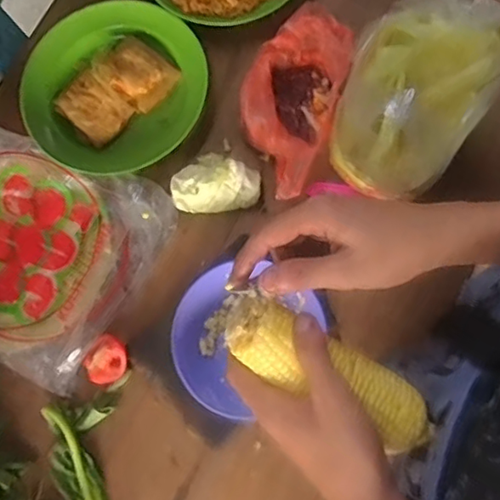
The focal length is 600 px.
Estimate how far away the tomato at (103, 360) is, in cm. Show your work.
Opposite edges: (106, 333), (106, 387)
Real size ≈ 5.6 cm
Apparent size = 387 − 333 = 54 px
Depth = focal length × real size ÷ apparent size = 600 × 5.6 ÷ 54 = 62.2 cm
